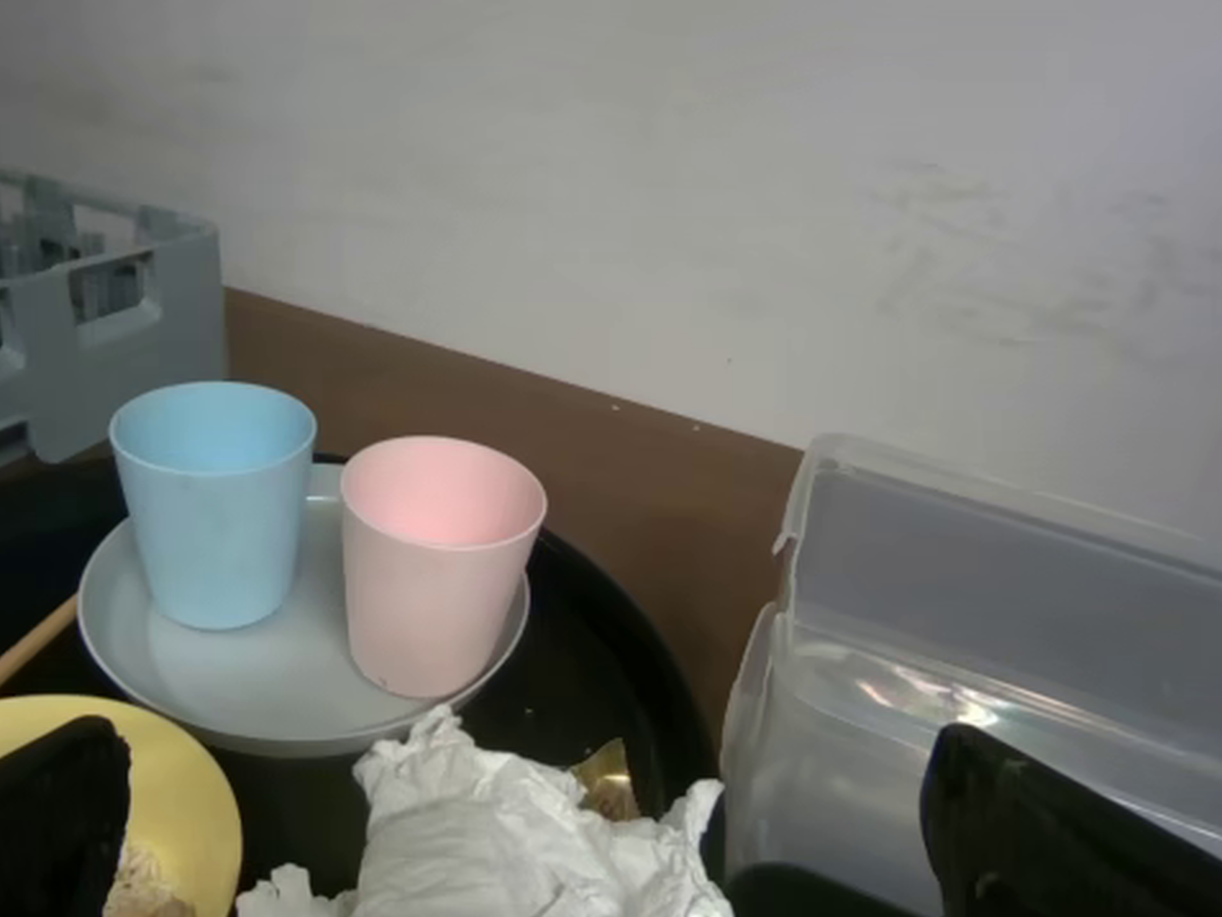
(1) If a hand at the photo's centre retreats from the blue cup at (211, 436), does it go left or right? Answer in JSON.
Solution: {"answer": "right"}
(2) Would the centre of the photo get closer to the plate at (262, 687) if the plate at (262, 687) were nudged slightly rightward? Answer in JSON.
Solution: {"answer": "yes"}
